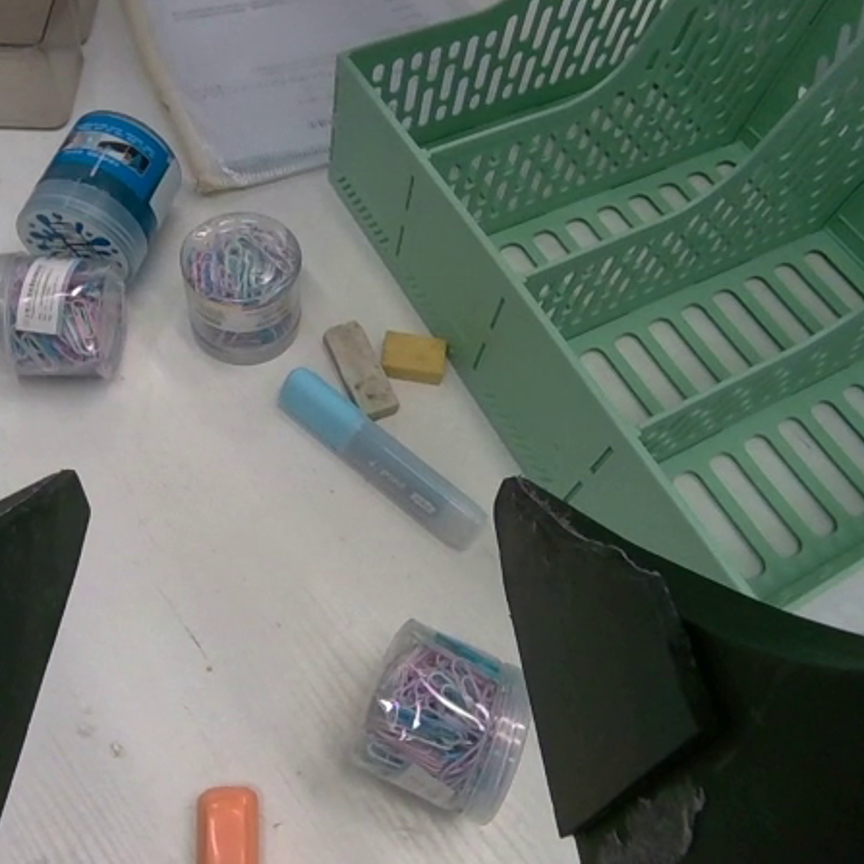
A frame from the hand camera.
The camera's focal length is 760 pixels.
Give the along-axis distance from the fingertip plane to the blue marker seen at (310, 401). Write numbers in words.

Six inches.

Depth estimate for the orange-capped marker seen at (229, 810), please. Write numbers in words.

Eleven inches.

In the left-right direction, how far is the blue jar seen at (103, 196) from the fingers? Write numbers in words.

Left four inches.

